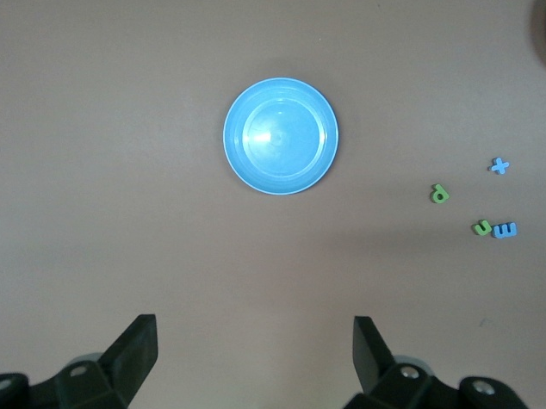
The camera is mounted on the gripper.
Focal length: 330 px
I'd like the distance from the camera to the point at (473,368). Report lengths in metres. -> 0.631 m
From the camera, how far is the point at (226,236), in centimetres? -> 63.4 cm
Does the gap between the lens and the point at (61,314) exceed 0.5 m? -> yep
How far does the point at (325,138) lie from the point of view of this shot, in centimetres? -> 58.7 cm
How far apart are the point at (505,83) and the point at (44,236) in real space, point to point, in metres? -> 0.899 m
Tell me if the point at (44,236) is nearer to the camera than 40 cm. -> nope
